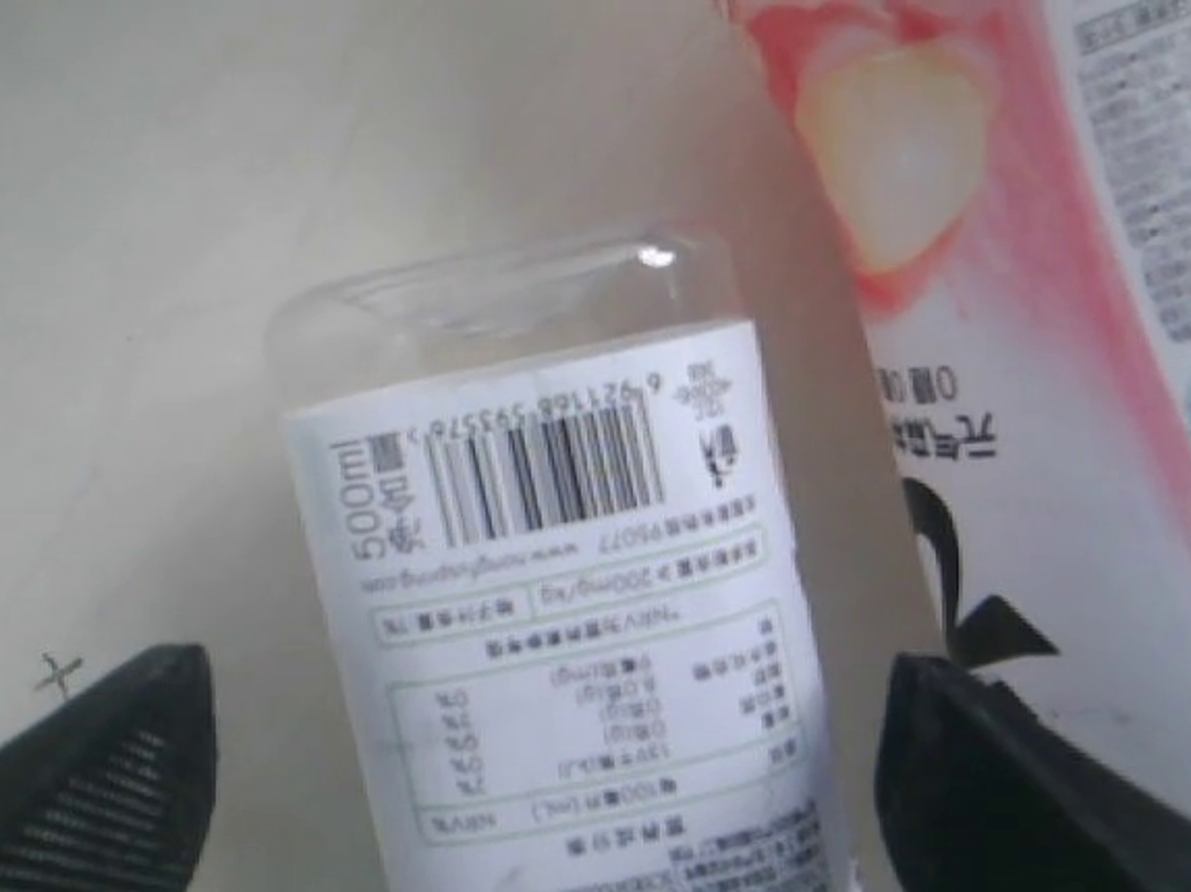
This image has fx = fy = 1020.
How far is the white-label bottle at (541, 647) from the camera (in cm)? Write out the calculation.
Actual size ≈ 5.8 cm
Opposite edges: (342, 684), (808, 599)
Size in pixels = sqrt((808 - 342)^2 + (684 - 599)^2) = 474 px
Depth = focal length * actual size / size in pixels = 1020 * 5.8 / 474 = 12.5 cm
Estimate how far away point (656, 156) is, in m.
0.17
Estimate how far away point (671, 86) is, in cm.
16.9
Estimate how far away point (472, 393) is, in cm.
11.3
